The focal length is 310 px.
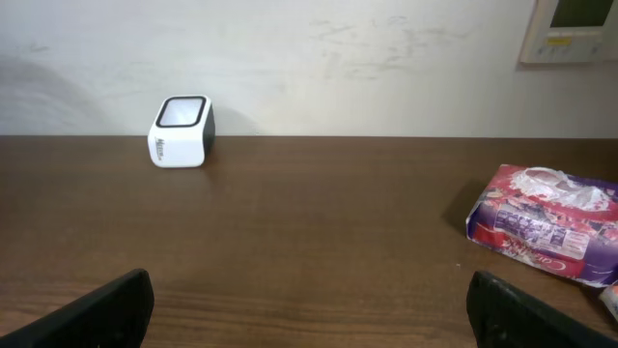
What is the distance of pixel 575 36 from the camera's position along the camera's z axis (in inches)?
19.92

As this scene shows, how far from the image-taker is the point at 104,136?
2.152 feet

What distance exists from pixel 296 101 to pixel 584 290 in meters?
0.491

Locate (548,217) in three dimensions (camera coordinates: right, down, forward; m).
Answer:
(0.232, 0.043, 0.297)

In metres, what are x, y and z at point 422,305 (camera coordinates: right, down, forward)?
(0.105, 0.121, 0.283)

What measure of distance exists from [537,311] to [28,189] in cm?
62.9

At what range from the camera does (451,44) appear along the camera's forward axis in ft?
1.763

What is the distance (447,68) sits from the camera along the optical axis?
1.824ft

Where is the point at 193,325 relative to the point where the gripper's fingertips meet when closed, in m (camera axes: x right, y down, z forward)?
(-0.098, 0.098, 0.178)

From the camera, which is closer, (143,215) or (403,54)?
(143,215)

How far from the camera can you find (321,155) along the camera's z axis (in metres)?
0.557

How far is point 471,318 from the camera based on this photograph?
0.093 metres

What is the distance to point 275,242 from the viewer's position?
1.195 ft

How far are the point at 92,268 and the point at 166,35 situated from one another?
0.424m

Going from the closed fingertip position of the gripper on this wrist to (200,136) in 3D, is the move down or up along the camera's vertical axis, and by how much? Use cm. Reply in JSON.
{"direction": "up", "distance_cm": 9.3}

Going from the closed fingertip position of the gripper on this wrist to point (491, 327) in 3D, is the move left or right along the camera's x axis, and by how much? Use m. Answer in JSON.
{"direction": "right", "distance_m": 0.050}

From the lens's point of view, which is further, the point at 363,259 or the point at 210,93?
the point at 210,93

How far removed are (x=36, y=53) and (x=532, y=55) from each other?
0.909 meters

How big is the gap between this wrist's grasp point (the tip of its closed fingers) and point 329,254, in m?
0.256

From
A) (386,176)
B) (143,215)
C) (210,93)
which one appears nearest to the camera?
(143,215)

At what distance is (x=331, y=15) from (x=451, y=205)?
36.6 centimetres

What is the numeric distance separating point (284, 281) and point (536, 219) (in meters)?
0.252

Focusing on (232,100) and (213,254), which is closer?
(213,254)

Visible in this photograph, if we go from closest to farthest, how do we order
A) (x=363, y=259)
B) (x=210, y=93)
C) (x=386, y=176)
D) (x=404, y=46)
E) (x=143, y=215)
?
(x=363, y=259) → (x=143, y=215) → (x=386, y=176) → (x=404, y=46) → (x=210, y=93)

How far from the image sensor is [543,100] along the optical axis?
566mm

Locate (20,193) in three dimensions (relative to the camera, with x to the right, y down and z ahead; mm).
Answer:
(-432, 32, 469)

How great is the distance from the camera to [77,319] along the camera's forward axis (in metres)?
0.066
